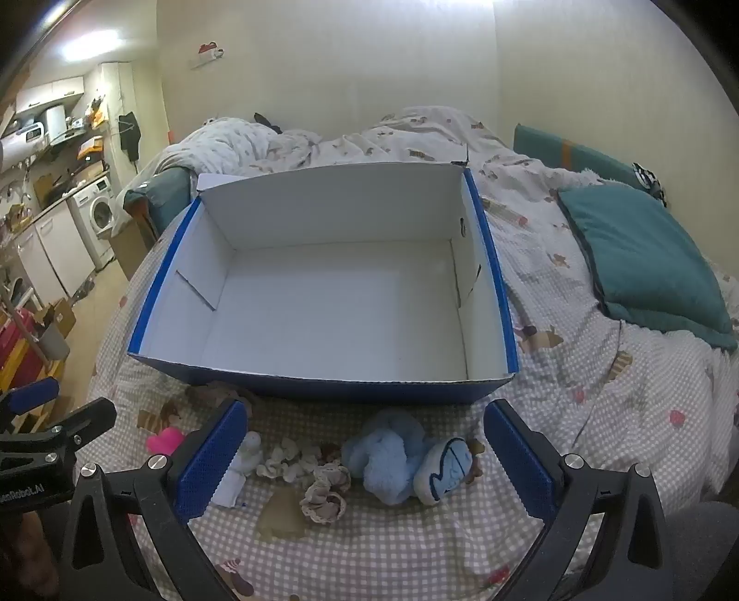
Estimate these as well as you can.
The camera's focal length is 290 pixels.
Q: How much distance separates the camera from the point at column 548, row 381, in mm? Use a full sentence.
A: Along the camera's viewing axis, the point at column 548, row 381 is 269 millimeters out.
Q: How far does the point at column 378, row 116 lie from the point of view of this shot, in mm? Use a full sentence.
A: Along the camera's viewing axis, the point at column 378, row 116 is 1315 millimeters out.
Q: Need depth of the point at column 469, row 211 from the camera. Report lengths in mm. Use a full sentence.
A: The depth of the point at column 469, row 211 is 258 millimeters.
